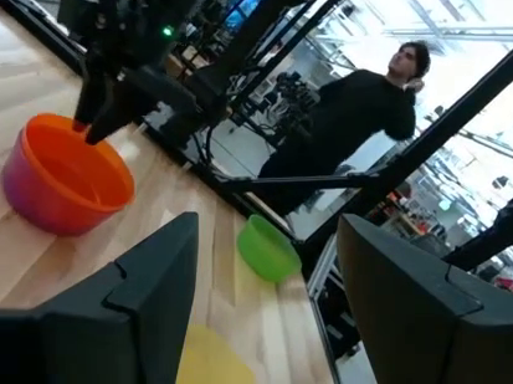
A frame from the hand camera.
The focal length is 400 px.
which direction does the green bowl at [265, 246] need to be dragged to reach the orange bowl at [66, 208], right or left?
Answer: Left
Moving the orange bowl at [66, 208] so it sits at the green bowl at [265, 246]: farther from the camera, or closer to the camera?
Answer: Farther
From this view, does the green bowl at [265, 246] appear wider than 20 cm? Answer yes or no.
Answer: No
